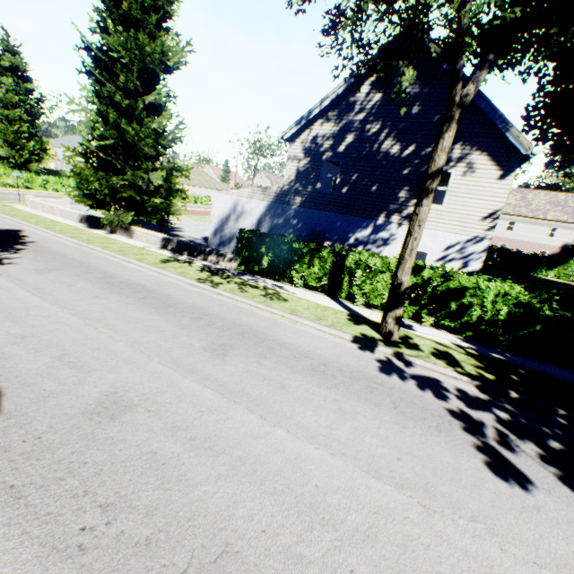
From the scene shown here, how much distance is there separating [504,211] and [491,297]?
4514 cm

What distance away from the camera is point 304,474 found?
421 centimetres

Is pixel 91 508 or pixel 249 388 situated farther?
pixel 249 388

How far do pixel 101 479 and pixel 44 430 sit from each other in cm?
135

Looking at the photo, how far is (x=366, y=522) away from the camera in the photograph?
3697 mm

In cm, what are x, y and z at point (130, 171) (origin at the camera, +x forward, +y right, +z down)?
(1703, -929, -684)

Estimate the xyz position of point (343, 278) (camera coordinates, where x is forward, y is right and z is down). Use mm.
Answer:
(12180, 2379, -362)

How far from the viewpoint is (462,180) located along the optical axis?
12.1 metres

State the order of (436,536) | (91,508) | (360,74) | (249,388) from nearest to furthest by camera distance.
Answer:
(91,508)
(436,536)
(249,388)
(360,74)

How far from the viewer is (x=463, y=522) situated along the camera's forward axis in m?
3.90

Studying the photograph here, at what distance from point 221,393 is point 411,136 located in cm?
1307

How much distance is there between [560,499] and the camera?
4.50 m

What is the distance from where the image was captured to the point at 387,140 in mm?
13117

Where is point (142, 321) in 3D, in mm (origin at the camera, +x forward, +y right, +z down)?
(7871, -3972, 947)

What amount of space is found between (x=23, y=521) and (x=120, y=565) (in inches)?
48.8

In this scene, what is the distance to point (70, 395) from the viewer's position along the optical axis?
16.2 feet

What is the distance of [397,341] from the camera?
29.7 ft

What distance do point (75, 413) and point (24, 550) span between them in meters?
1.96

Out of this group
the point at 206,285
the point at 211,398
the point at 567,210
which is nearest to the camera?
the point at 211,398

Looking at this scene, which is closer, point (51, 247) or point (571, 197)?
point (51, 247)

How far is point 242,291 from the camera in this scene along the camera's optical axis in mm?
11320

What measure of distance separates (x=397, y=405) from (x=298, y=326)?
3.88 m

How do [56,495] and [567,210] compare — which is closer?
[56,495]
